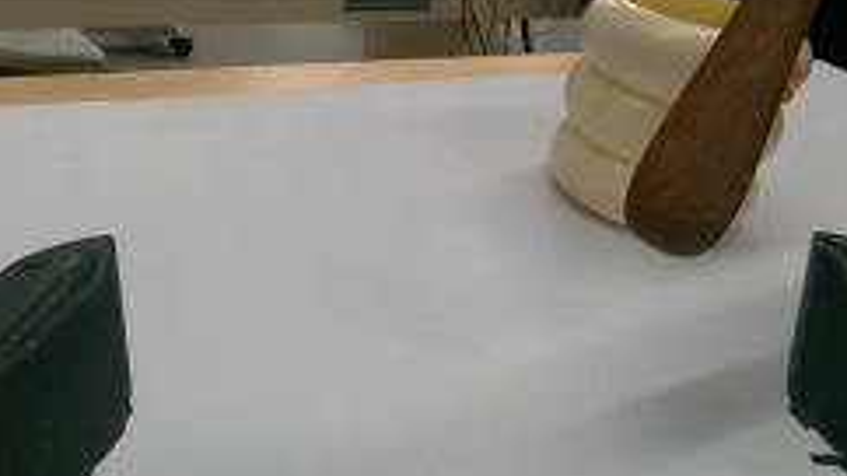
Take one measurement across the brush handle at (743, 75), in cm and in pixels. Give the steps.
Physical span ≈ 2.4 cm
Edges: (705, 56), (783, 95)
Span in pixels = √((783 - 705)² + (95 - 56)²) = 87 px
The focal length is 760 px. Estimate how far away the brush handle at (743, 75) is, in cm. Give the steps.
Depth = focal length · physical span / span in pixels = 760 · 2.4 / 87 = 21.0 cm
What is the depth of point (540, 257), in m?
0.33
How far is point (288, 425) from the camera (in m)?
0.23
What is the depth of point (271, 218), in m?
0.33
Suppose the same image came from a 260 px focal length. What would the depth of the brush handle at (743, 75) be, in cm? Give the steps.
Depth = focal length · physical span / span in pixels = 260 · 2.4 / 87 = 7.2 cm
